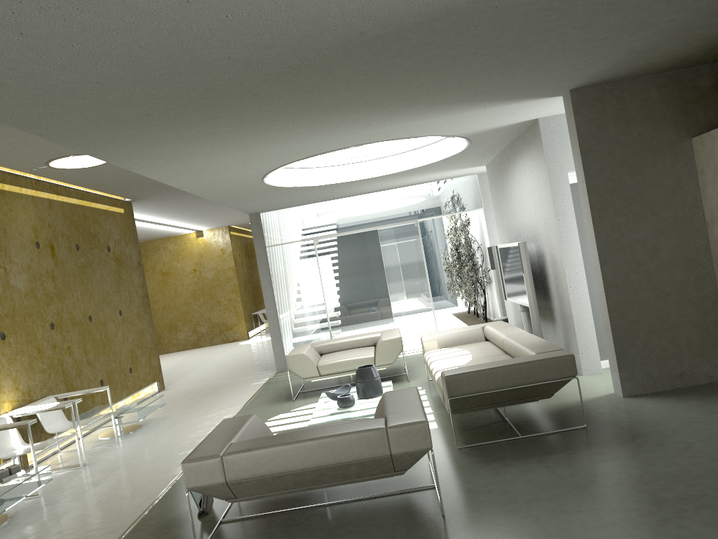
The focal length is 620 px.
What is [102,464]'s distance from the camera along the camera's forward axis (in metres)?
6.27

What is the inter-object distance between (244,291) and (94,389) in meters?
11.3

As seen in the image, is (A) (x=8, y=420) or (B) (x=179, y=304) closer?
(A) (x=8, y=420)

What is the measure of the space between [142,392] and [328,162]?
483cm

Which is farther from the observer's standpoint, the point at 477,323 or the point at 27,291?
the point at 477,323

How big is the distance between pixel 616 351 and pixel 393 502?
2578mm

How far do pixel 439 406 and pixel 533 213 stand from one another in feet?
8.43

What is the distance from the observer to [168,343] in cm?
1781

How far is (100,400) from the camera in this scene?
8.46 m

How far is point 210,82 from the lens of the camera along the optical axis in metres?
3.55

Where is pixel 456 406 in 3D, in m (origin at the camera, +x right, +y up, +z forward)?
(0.77, -1.08, 4.90)

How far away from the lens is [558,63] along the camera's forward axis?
446 cm

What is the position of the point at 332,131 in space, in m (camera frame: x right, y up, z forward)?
(-0.23, 1.19, 5.35)

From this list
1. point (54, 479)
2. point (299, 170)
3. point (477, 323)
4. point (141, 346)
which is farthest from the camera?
point (477, 323)

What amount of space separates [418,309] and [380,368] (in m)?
2.84

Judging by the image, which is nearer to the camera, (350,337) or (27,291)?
(27,291)

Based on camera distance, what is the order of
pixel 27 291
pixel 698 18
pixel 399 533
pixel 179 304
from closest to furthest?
pixel 399 533, pixel 698 18, pixel 27 291, pixel 179 304

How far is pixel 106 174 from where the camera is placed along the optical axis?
825 cm

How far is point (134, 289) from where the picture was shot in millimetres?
10267

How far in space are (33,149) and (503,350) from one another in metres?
5.27

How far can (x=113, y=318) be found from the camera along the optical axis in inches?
365

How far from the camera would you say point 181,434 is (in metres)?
7.03

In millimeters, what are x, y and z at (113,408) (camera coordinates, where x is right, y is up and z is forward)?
(-3073, -1740, 7775)
